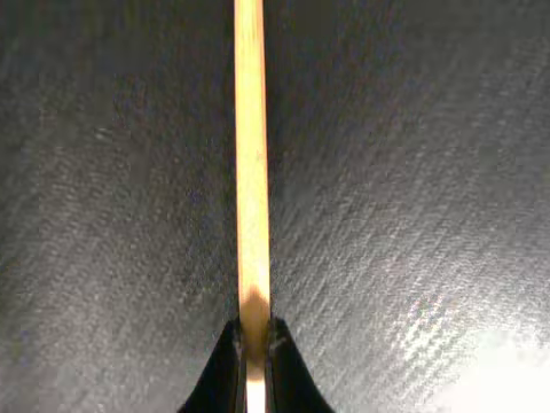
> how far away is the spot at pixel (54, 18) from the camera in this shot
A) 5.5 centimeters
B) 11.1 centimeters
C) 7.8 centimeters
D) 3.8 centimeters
C
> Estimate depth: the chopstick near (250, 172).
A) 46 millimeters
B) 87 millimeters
B
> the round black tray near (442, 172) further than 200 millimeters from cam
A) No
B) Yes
A
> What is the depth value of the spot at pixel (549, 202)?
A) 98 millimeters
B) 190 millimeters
A
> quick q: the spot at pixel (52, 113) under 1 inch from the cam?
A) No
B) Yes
A
